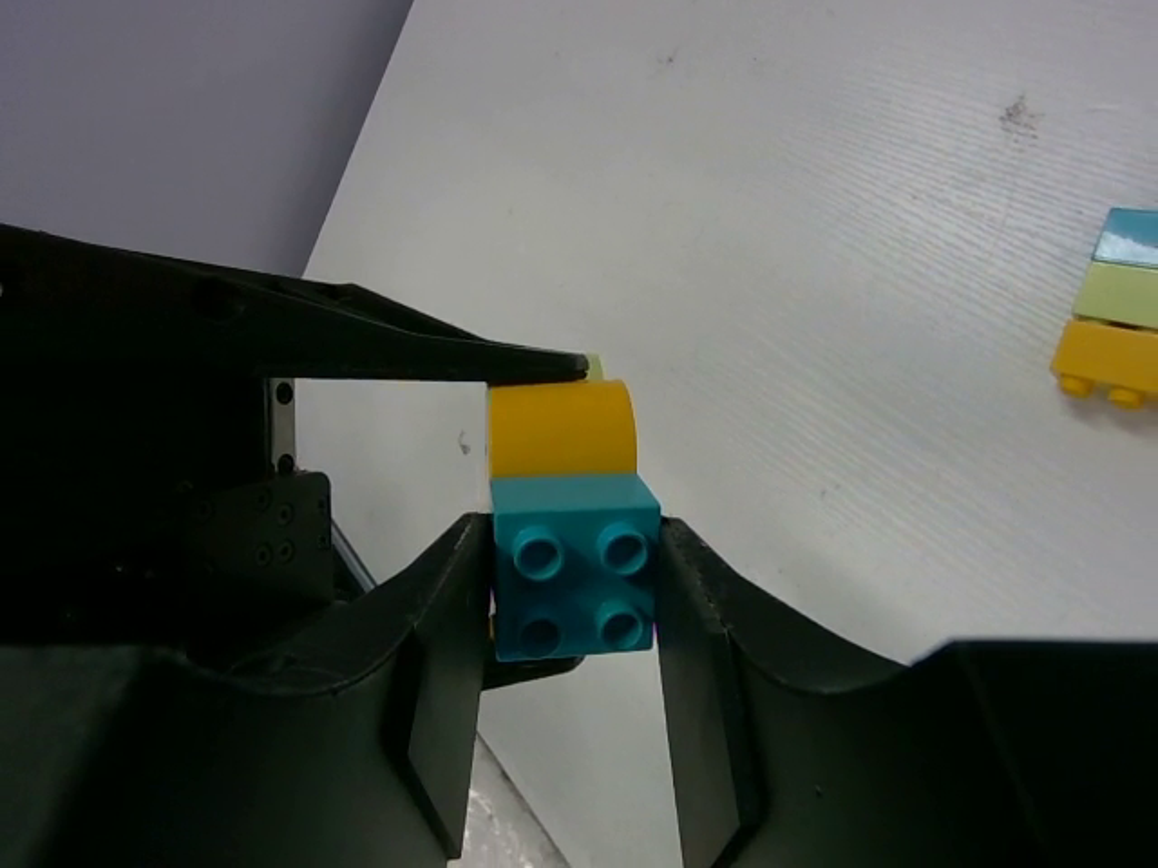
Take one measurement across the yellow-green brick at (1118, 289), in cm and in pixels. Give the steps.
Real size: about 1.9 cm
Edge pixels: (1115, 321), (1121, 267)
Size in the image = sqrt((1121 - 1115)^2 + (321 - 267)^2) = 54 px
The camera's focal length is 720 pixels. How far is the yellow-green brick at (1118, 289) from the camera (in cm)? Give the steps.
Depth = focal length * real size / size in the image = 720 * 1.9 / 54 = 25.3 cm
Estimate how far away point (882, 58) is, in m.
0.33
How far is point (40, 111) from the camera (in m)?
0.51
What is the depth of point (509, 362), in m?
0.16
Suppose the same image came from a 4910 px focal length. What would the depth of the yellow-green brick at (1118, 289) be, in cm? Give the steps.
Depth = focal length * real size / size in the image = 4910 * 1.9 / 54 = 172.8 cm
